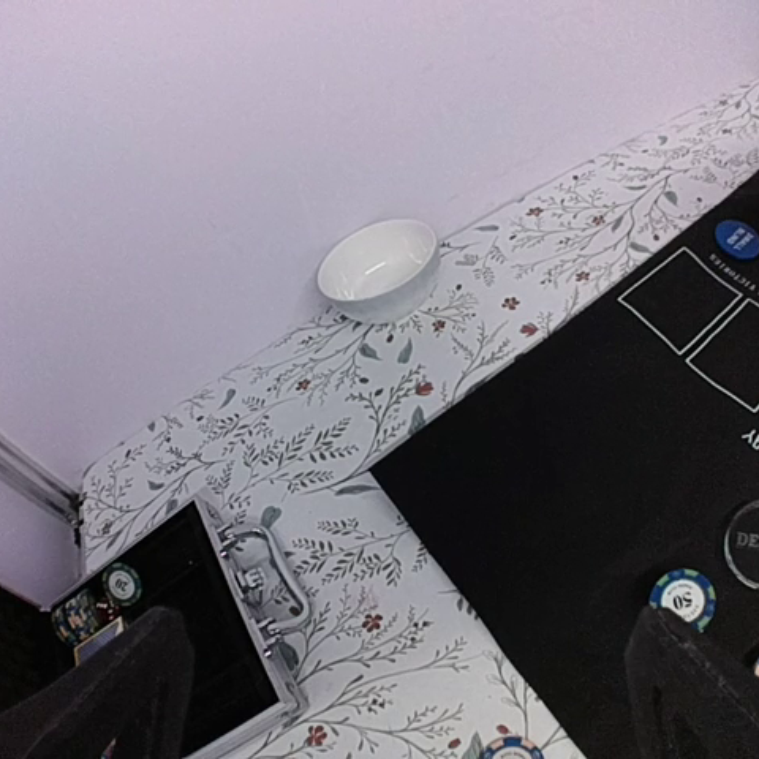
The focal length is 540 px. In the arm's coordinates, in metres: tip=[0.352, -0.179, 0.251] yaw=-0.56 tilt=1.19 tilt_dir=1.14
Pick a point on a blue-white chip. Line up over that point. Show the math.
Blue-white chip: pixel (682, 592)
Where the gripper would land: (534, 720)
Offset right in the image ≈ 0.097 m
Offset up in the image ≈ 0.060 m
Image right, in the arm's axes = (cos(yaw), sin(yaw)) = (cos(-0.56), sin(-0.56)) = (0.847, -0.531)
Image up, in the arm's axes = (-sin(yaw), cos(yaw)) = (0.531, 0.847)
Move = offset right · image right + offset up · image up = 0.097 · (0.847, -0.531) + 0.060 · (0.531, 0.847) = (0.114, -0.001) m
Goal = tip + move = (0.352, -0.179) + (0.114, -0.001) = (0.466, -0.180) m
Distance to move = √(0.114² + (-0.001)²) = 0.114 m
Lined up before the move (within 0.02 m)? 0.114 ≥ 0.02, so no
